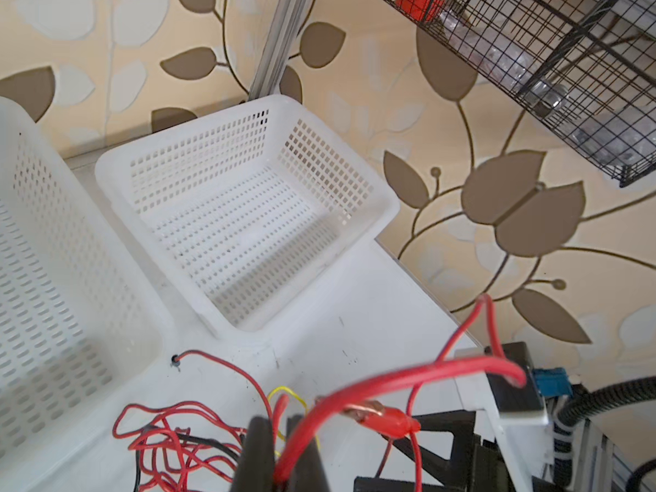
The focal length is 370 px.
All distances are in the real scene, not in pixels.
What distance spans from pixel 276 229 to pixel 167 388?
26.1 centimetres

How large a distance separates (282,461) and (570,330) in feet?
2.132

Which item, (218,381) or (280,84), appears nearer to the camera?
(218,381)

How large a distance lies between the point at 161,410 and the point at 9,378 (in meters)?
0.142

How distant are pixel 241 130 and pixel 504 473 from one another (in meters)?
0.474

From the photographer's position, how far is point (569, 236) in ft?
1.825

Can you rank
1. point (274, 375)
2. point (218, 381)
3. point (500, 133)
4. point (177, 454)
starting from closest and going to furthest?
point (177, 454) < point (218, 381) < point (274, 375) < point (500, 133)

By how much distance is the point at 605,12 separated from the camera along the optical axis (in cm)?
40.9

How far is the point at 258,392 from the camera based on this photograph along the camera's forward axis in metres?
0.421

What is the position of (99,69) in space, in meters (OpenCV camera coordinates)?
(-0.297, -0.214, 0.430)

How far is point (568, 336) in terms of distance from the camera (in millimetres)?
616

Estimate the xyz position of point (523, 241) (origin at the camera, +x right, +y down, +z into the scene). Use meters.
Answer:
(0.284, -0.009, 0.591)

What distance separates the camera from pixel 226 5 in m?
0.521

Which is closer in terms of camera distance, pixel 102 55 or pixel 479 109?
pixel 102 55

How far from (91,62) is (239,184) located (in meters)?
0.250

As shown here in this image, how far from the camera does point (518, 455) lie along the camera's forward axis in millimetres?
242

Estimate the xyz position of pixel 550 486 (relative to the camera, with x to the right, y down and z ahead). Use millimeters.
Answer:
(142, 146, 269)

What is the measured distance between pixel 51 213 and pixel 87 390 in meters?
0.176

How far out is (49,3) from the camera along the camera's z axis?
339mm

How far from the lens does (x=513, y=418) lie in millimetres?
231

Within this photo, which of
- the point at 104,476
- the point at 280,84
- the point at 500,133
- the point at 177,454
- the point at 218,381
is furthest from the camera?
the point at 280,84

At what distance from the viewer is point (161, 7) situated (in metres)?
0.441

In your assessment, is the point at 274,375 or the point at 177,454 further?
the point at 274,375
